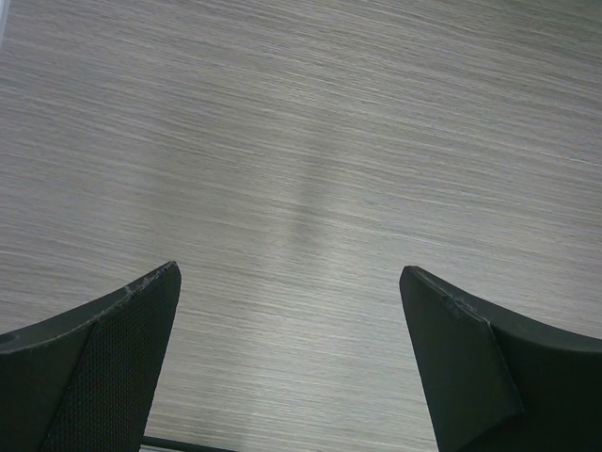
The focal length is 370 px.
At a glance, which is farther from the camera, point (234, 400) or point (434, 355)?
point (234, 400)

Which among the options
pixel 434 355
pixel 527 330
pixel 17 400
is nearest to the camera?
pixel 17 400

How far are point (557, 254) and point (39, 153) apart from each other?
1.583 feet

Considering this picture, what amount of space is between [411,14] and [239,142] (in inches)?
7.79

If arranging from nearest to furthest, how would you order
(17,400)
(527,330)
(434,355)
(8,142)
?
(17,400) < (527,330) < (434,355) < (8,142)

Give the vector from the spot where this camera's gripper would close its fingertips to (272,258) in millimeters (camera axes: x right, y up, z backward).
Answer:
(-23, -9, -182)

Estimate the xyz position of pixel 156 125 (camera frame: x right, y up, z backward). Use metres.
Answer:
(-0.127, 0.089, -0.321)

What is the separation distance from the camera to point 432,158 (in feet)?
1.119

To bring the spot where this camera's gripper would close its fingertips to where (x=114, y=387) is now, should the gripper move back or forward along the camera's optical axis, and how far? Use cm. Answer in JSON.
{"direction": "back", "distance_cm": 5.3}

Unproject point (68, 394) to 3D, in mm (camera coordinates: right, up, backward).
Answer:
(-49, -35, -76)

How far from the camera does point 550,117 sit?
35.0 cm

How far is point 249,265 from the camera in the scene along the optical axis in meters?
0.330

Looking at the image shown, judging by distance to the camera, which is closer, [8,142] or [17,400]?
[17,400]

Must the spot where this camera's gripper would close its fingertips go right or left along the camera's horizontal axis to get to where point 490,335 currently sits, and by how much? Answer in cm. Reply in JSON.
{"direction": "right", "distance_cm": 4.7}

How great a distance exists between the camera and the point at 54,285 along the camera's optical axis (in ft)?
1.039

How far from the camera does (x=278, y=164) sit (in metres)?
0.330

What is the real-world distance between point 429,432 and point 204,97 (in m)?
0.372

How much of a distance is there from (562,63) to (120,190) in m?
0.427

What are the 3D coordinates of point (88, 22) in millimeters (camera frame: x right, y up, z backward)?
(-184, 178, -315)

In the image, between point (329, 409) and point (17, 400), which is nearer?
point (17, 400)

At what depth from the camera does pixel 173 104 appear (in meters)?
0.322

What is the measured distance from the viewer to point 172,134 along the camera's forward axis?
0.322 meters

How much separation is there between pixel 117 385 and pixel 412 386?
1.014ft

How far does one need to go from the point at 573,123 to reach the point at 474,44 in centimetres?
12.3

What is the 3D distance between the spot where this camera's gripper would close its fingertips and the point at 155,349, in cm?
5.7

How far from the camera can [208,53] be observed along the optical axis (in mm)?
324

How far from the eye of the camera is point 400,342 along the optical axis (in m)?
0.342
